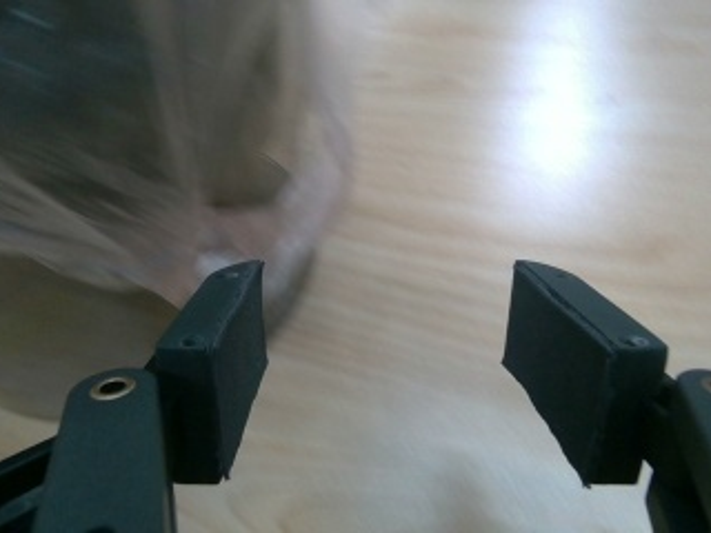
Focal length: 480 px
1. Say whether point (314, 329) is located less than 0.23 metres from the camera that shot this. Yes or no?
Yes.
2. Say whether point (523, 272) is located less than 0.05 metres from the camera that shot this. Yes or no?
No.
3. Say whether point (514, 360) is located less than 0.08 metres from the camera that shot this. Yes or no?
No.
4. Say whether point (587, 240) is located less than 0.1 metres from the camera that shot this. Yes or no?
No.
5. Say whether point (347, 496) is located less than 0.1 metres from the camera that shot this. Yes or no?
No.
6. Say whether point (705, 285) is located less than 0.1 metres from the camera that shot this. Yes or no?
No.
